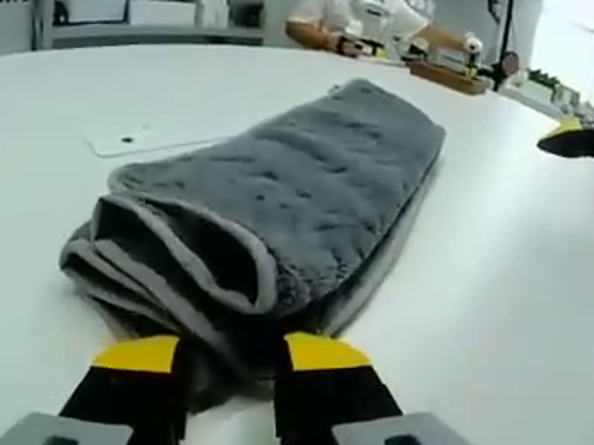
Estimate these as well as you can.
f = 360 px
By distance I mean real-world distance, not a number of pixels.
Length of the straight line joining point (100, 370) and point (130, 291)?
About 47 millimeters.

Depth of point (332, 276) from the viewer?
The camera is 134 millimeters from point (332, 276).

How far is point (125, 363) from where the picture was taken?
It's 87 millimeters away.

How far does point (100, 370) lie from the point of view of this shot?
Its depth is about 82 millimeters.

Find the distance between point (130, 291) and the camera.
It's roughly 125 millimeters from the lens.

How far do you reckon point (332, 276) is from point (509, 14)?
2320 millimeters

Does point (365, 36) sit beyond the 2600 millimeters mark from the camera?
Nope

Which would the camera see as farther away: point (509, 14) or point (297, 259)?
That's point (509, 14).

